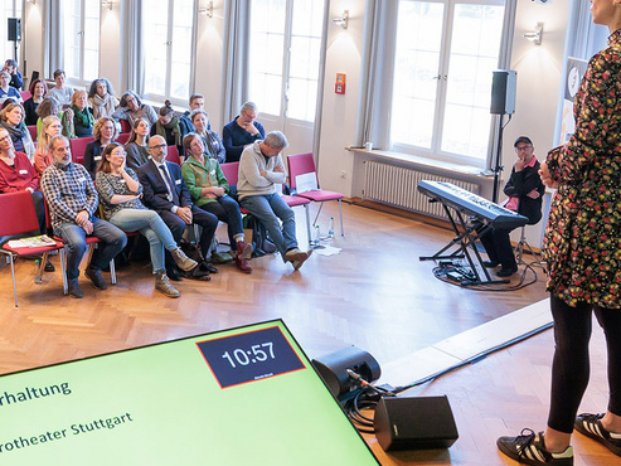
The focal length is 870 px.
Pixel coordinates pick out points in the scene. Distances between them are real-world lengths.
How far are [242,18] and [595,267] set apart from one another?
902 centimetres

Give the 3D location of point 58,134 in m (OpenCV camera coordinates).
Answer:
(-2.00, -0.79, 6.76)

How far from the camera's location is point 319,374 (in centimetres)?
289

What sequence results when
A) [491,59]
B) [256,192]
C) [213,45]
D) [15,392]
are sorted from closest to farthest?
[15,392], [256,192], [491,59], [213,45]

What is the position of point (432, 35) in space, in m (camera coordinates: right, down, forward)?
(1.31, -2.14, 9.59)

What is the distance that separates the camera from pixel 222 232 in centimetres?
843

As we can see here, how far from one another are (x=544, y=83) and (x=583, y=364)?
20.2ft

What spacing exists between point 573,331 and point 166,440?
1336 millimetres

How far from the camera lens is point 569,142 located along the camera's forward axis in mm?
2769

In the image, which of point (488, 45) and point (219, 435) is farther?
point (488, 45)

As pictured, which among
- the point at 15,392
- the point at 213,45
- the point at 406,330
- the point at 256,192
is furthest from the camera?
the point at 213,45

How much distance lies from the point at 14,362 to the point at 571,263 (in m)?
3.53

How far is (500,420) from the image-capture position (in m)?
3.50

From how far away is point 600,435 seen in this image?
325cm

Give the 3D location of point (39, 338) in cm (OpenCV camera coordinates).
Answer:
(-176, 69, 556)

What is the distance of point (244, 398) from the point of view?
2573mm

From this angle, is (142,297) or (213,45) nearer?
(142,297)

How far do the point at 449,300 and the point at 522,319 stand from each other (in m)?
2.58

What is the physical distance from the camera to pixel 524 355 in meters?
4.09

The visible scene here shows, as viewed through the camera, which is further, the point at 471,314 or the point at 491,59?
the point at 491,59

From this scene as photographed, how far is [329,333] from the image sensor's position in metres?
6.06

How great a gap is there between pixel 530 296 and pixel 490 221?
2.32 feet

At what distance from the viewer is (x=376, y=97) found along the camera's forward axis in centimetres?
1001
